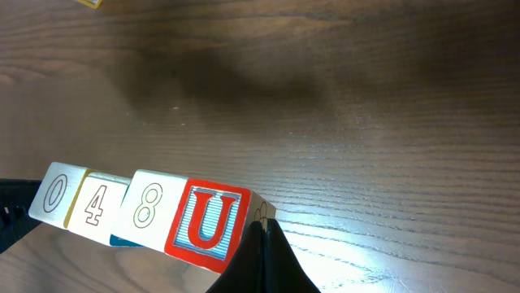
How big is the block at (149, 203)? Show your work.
Real span ≈ 2.8 cm
Opposite edges: (137, 243), (160, 172)
Apparent span = √((160 − 137)² + (243 − 172)²) = 75 px
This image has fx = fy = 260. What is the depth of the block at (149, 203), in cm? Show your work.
Distance from the camera = focal length × real span ÷ apparent span = 260 × 2.8 ÷ 75 = 9.7 cm
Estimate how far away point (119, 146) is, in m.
0.29
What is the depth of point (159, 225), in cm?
9.9
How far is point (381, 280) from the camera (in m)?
0.18
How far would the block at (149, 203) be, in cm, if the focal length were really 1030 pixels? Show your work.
Distance from the camera = focal length × real span ÷ apparent span = 1030 × 2.8 ÷ 75 = 38.5 cm
